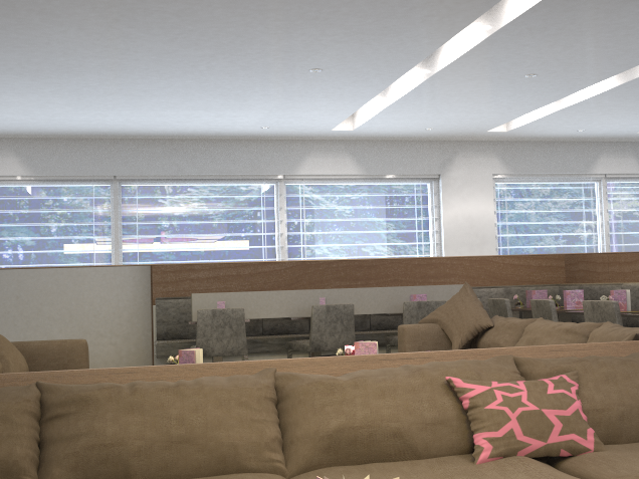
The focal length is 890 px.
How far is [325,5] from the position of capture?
5.01 metres

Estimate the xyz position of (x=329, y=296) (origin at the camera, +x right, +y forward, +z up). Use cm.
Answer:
(3, 296, -19)

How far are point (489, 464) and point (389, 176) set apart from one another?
7.46 meters

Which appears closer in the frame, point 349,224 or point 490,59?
point 490,59

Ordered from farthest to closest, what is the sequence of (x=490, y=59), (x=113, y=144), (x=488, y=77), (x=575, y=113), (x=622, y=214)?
1. (x=622, y=214)
2. (x=113, y=144)
3. (x=575, y=113)
4. (x=488, y=77)
5. (x=490, y=59)

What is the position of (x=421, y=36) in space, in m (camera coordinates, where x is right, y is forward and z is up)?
(0.66, 5.70, 1.31)

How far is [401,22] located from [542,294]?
273cm

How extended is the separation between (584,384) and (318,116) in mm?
5823

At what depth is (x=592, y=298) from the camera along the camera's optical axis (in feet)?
10.4

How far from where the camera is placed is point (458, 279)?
3.06 m

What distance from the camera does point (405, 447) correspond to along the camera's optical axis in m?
2.59

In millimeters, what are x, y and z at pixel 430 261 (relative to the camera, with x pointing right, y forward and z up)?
(381, 3043, -76)

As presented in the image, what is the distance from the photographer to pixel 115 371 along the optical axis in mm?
2794

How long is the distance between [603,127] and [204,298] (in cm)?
748

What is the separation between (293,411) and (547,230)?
8.24m

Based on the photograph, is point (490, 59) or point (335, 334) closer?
point (335, 334)

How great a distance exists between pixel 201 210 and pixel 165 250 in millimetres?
573

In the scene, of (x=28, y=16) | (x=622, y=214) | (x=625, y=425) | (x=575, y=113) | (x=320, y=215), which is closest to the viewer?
(x=625, y=425)

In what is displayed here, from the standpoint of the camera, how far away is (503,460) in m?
2.54

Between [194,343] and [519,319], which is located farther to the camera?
[519,319]

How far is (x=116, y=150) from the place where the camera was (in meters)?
9.18

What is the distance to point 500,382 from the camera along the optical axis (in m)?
2.70

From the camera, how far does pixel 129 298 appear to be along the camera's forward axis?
2.82 metres
